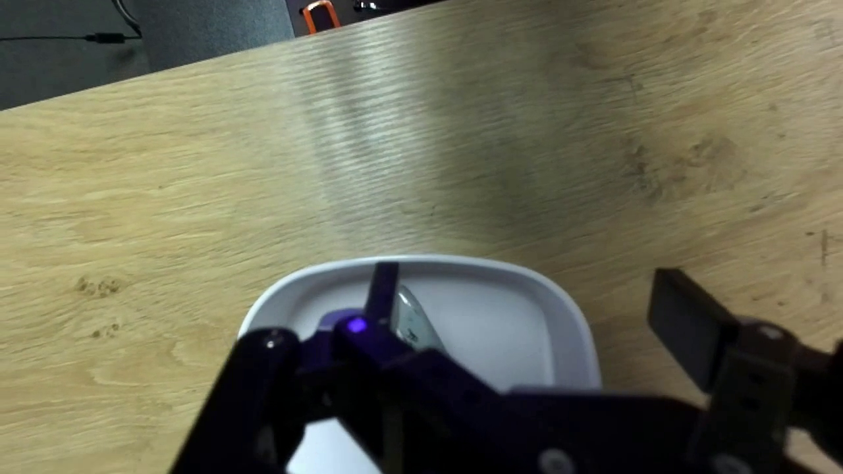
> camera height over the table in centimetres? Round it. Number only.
29
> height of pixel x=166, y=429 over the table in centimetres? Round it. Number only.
0
